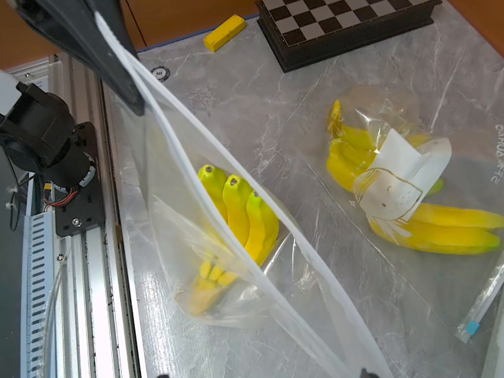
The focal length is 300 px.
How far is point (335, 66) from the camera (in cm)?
56.3
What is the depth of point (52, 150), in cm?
39.7
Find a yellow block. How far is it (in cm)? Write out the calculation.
Pixel: (232, 26)
Opposite edges: (206, 47), (242, 18)
Size in the image = √((242 - 206)² + (47 - 18)²) = 46 px
Real size ≈ 9.7 cm
Depth = focal length · real size / size in the image = 300 · 9.7 / 46 = 63.3 cm
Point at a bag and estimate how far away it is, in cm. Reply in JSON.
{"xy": [444, 228], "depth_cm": 38.6}
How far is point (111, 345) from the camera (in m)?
0.390
